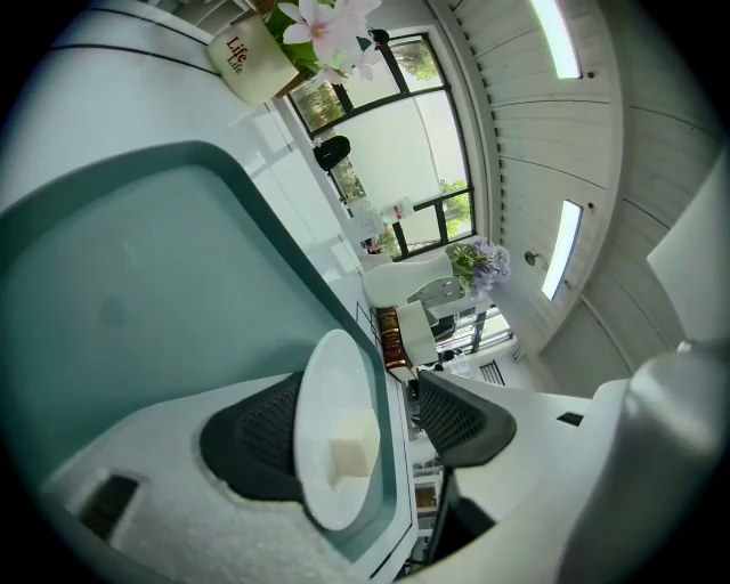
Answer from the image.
How far does the point at <404, 249> lie from the point of view of this shot?
Answer:
3.32 metres or so.
Give me the range from the camera to the point at <365, 321>.
Answer:
0.33 metres or so.
What's the camera depth reading for the point at <453, 235>?
Answer:
I'd say 3.13 metres.
how far is it the point at <422, 153> to the point at <218, 234>
Answer:
About 3.09 metres apart.
Identify whichever of the point at <374, 351> and the point at <422, 153> lies farther from the camera.
Answer:
That's the point at <422, 153>.
Depth to the point at <349, 204>, please.
Answer:
Somewhere near 2.67 metres.
In this picture, how far from the camera is the point at <218, 234>?
Answer:
Around 0.08 metres.
